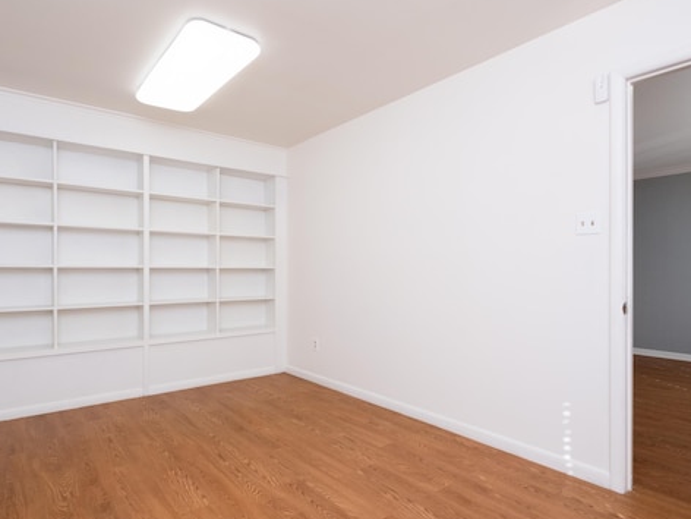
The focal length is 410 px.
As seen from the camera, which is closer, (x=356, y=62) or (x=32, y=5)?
(x=32, y=5)

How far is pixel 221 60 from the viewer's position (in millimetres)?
2482

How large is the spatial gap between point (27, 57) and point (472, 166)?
293 centimetres

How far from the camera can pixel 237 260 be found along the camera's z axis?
4.43 metres

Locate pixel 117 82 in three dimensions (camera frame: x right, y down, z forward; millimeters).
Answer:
(-1630, -1258, 2904)

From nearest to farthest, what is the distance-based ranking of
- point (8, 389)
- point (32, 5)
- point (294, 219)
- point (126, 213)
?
point (32, 5) → point (8, 389) → point (126, 213) → point (294, 219)

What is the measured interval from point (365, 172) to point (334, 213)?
53 cm

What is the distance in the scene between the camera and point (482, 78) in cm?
275

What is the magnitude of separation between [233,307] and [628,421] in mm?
3473

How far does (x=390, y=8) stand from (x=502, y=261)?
1571 mm

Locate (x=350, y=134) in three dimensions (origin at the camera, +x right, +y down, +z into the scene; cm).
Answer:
(4, -113, 376)

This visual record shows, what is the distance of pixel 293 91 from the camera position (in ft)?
10.1

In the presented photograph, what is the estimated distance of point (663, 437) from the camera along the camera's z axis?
109 inches

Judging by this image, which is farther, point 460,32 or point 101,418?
point 101,418

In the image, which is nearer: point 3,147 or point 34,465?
point 34,465

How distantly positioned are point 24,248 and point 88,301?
64 centimetres

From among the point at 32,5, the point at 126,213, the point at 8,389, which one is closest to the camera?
the point at 32,5

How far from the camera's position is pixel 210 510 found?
1.86 meters

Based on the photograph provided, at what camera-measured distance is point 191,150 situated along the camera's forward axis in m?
3.87

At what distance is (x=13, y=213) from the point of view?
321 cm

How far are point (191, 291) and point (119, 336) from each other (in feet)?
2.51

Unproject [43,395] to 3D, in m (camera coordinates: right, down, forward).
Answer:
(-2.36, 1.06, 3.10)

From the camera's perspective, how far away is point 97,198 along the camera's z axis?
3616 millimetres
